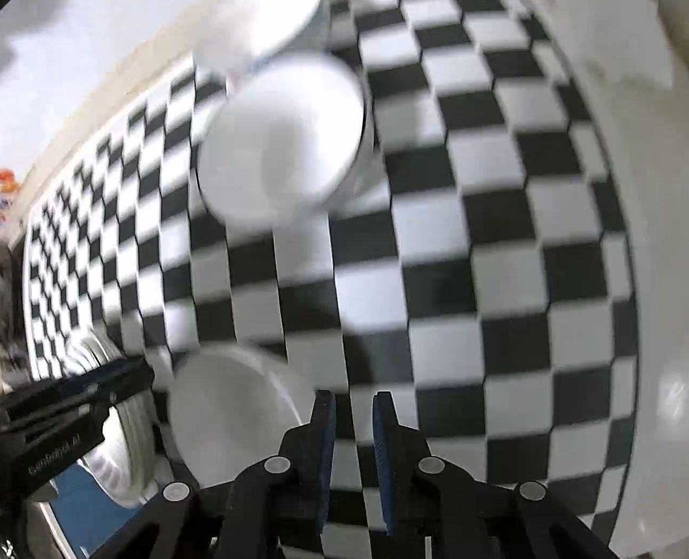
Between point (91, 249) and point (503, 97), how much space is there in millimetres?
471

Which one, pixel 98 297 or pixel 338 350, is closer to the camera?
pixel 338 350

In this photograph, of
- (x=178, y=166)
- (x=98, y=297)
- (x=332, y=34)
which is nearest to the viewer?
(x=332, y=34)

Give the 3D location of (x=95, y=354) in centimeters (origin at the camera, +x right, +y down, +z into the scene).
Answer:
(-25.0, 6.6, 25.5)

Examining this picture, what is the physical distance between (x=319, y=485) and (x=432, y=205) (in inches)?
6.82

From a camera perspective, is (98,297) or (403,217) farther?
(98,297)

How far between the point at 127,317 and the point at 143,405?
0.321 feet

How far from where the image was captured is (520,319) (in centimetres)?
17.6

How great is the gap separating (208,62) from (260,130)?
9.5 centimetres

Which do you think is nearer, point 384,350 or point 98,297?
point 384,350

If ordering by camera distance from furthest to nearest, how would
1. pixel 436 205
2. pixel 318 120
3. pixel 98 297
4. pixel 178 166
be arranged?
1. pixel 98 297
2. pixel 178 166
3. pixel 436 205
4. pixel 318 120

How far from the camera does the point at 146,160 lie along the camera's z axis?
0.995 ft

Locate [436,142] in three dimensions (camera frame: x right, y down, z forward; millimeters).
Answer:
(59, -91, 199)

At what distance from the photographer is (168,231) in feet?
0.92

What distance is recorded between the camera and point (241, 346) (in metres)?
0.24

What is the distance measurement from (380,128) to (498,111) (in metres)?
0.08

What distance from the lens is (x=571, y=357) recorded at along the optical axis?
0.533 ft

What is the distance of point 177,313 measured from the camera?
271 millimetres

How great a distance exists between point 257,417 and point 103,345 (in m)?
0.19

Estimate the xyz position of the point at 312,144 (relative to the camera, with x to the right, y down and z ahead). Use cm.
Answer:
(-1.7, -7.3, 16.7)

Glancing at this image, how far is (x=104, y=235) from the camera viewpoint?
1.074 ft

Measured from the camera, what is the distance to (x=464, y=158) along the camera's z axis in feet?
0.63

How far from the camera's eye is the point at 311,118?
0.546ft
